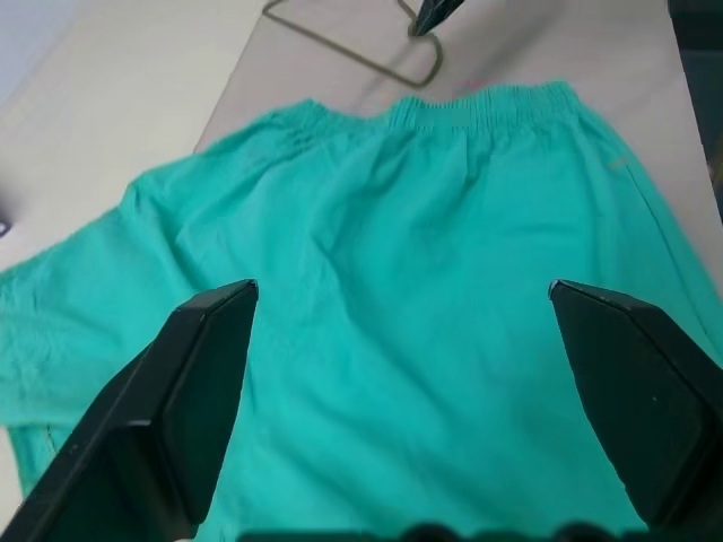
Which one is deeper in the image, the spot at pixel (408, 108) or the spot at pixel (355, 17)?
the spot at pixel (355, 17)
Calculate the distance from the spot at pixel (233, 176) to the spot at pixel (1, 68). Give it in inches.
19.4 inches
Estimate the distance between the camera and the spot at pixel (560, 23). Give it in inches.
12.8 inches
